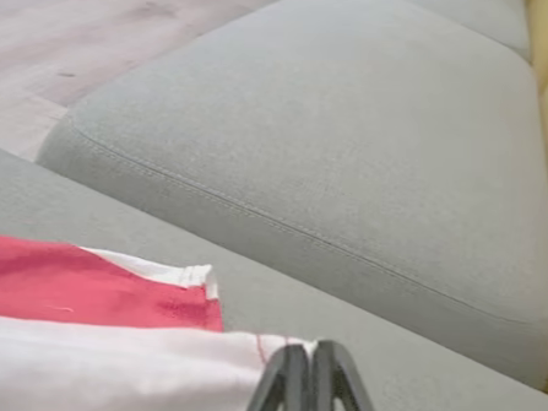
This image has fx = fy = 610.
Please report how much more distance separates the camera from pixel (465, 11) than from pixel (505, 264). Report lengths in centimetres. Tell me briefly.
Close to 99.7 centimetres.
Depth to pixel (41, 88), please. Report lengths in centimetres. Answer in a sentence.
I'd estimate 141.2 centimetres.
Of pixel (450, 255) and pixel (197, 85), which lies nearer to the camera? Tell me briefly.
Pixel (450, 255).
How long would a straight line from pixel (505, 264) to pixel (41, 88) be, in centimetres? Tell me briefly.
Roughly 114.4 centimetres.
